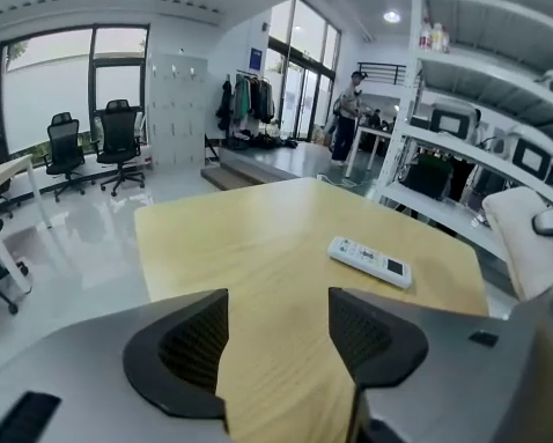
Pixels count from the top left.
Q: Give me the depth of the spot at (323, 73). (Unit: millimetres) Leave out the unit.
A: 4433
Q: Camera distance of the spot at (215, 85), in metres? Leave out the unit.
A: 2.60
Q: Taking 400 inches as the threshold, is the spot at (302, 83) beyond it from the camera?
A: no
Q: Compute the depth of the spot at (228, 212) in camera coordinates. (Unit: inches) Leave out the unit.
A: 14
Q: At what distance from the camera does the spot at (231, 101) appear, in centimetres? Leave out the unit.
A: 277
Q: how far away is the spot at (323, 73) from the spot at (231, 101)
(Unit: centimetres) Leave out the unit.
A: 386
